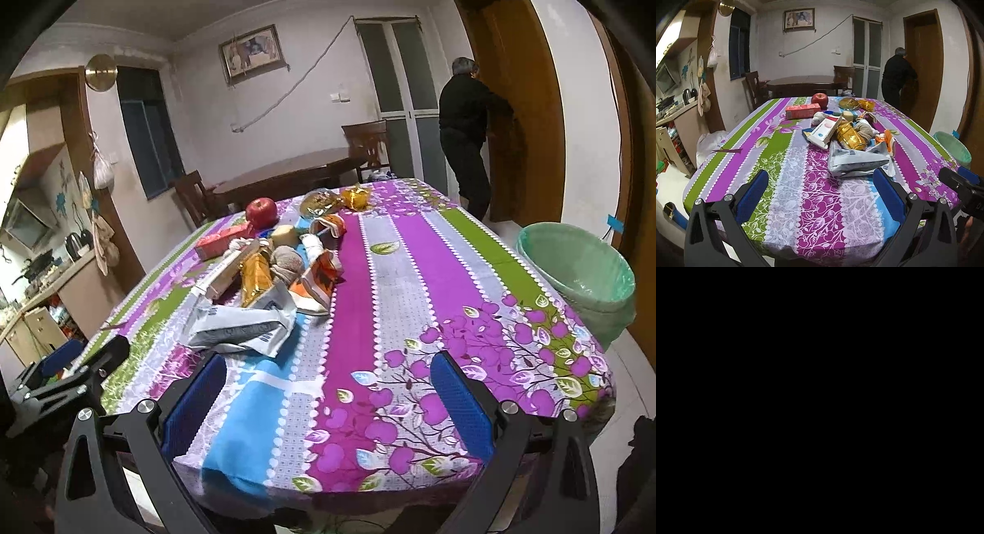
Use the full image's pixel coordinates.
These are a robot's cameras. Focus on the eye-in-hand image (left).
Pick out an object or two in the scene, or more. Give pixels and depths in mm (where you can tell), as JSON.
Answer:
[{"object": "crumpled white-and-blue plastic wrapper", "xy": [246, 325], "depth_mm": 237}, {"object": "gold foil pack", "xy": [256, 278], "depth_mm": 312}, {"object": "green liner", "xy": [580, 267]}, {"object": "orange wrapper", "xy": [320, 284], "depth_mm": 285}, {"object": "red box", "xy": [223, 243], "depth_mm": 506}, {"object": "red apple", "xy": [261, 211], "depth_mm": 574}]

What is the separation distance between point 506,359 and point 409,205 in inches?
16.55

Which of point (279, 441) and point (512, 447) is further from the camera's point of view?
point (279, 441)

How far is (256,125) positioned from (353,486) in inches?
105.15

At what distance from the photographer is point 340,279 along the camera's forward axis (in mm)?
327

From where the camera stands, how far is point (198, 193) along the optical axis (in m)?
2.05

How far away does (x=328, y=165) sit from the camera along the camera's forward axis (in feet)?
4.30

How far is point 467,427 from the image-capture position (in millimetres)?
66

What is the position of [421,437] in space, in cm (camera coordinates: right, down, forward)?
(6.4, 11.4, 13.5)

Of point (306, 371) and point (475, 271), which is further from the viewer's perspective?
point (475, 271)

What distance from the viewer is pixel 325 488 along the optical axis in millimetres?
116

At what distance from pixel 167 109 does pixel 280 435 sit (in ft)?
9.81

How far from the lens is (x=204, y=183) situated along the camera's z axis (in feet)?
7.88

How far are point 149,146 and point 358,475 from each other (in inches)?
99.29

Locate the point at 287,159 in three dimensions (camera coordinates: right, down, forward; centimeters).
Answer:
(-36.9, -98.5, 216.0)

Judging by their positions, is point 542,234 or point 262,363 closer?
point 262,363

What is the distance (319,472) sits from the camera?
127 mm

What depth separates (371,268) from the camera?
0.33 m
